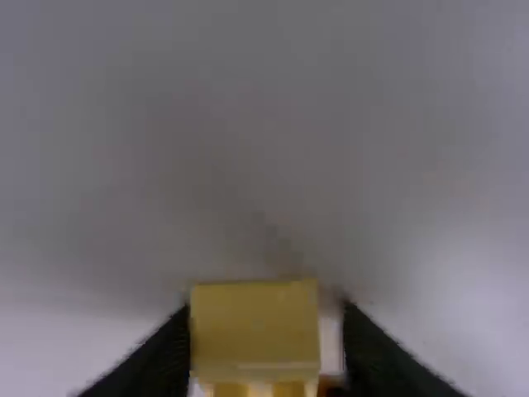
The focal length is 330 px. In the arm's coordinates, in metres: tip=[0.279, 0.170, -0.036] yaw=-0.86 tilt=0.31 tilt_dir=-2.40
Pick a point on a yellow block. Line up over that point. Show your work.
Yellow block: at (255, 327)
Where the gripper would land: (267, 321)
Error right in the image ≈ -0.003 m
Error up in the image ≈ 0.010 m
Image right, in the arm's axes = (cos(yaw), sin(yaw)) = (cos(-0.86), sin(-0.86)) = (0.652, -0.758)
Image up, in the arm's axes = (-sin(yaw), cos(yaw)) = (0.758, 0.652)
Move = error right × image right + error up × image up = -0.003 × (0.652, -0.758) + 0.010 × (0.758, 0.652) = (0.006, 0.009) m
Target = tip + move = (0.279, 0.170) + (0.006, 0.009) = (0.285, 0.179) m
Distance to move = √(0.006² + 0.009²) = 0.011 m
Lined up before moving (within 0.02 m)? 0.011 < 0.02, so yes
